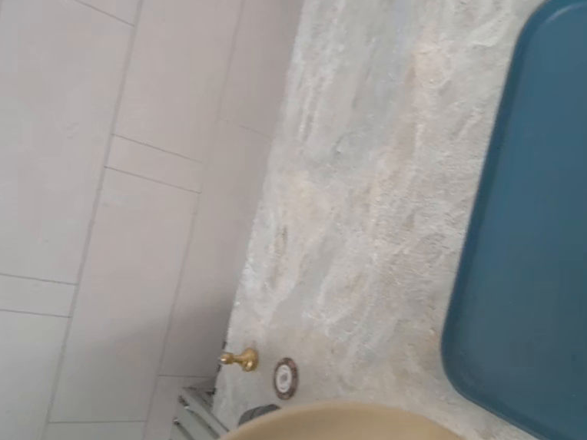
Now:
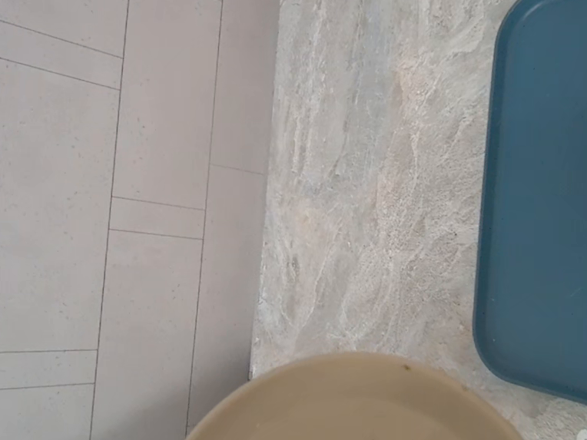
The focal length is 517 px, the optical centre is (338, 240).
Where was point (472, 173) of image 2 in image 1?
[469, 175]
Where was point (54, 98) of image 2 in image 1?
[64, 23]
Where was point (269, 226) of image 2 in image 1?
[265, 192]
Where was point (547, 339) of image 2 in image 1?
[513, 362]
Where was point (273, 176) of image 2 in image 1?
[278, 142]
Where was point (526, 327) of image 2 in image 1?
[495, 346]
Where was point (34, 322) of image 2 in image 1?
[16, 246]
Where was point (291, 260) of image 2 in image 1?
[281, 230]
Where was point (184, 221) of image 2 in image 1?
[181, 171]
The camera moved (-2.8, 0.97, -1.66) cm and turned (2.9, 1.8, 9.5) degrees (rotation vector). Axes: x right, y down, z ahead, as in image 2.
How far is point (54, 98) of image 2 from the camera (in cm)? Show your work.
Same point in image 1: (64, 23)
Lens distortion: small, but non-square pixels can throw off triangulation
Depth by eye ≈ 58.2 cm
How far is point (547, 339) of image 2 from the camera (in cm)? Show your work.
Same point in image 1: (513, 362)
Lens distortion: small, but non-square pixels can throw off triangulation
Depth by eye ≈ 36.3 cm
